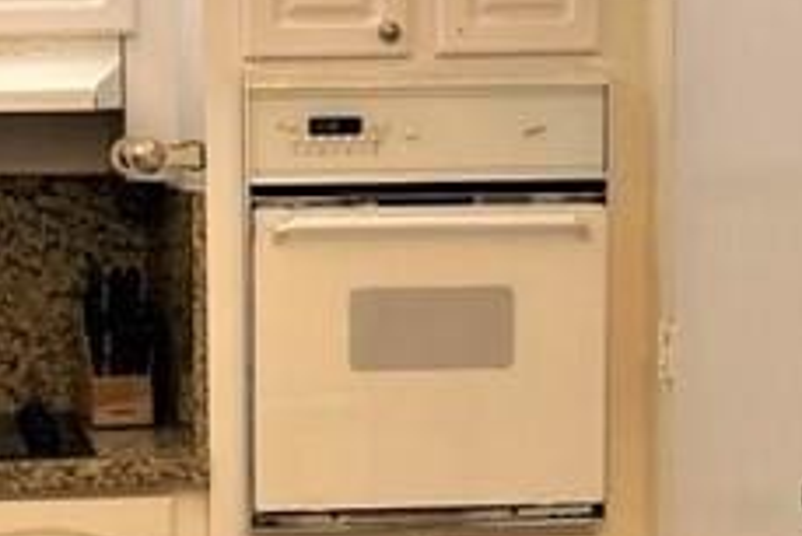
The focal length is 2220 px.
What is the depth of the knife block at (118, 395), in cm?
395.9
